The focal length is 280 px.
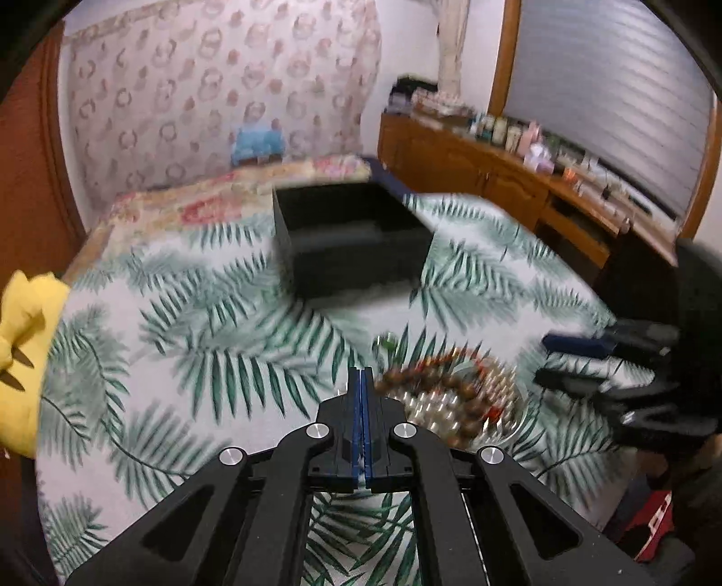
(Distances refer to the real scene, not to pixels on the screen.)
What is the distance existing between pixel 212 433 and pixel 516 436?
216mm

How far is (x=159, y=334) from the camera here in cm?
19.5

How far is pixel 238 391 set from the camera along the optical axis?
17.5 cm

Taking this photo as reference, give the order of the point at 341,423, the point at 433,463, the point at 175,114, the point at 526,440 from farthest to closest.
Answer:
the point at 175,114
the point at 526,440
the point at 341,423
the point at 433,463

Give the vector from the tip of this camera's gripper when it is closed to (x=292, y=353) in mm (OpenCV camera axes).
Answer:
(-51, 0, 72)

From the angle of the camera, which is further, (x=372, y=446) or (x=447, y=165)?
(x=447, y=165)

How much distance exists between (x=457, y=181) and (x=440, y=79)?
3.145 feet

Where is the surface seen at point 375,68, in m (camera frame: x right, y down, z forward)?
(0.111, -1.815, 1.530)

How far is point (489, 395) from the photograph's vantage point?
16.6 centimetres

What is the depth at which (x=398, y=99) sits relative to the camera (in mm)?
1697

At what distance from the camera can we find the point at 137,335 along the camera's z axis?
0.189 m

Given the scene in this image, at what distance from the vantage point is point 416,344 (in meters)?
0.221

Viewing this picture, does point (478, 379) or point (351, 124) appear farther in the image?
point (351, 124)

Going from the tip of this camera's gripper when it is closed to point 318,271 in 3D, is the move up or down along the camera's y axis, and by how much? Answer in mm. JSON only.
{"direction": "up", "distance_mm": 64}

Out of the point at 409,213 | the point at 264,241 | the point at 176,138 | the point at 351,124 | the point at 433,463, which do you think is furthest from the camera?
the point at 351,124

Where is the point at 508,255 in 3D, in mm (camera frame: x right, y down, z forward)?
(202, -70, 336)

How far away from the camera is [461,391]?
168 mm

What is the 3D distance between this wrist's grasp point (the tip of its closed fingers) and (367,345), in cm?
8.6

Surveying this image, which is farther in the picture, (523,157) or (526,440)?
(523,157)

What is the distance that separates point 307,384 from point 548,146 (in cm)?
171.1

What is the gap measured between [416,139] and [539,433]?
76.99 inches

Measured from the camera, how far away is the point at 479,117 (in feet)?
4.785

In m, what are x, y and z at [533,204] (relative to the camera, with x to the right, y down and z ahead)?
(0.811, -0.483, 1.058)

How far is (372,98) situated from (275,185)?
1.381m

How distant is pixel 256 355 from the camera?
19.7cm

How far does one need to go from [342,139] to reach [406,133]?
0.505 meters

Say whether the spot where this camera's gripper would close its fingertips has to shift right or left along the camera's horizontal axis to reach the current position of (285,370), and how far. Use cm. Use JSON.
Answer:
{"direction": "left", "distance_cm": 5.4}
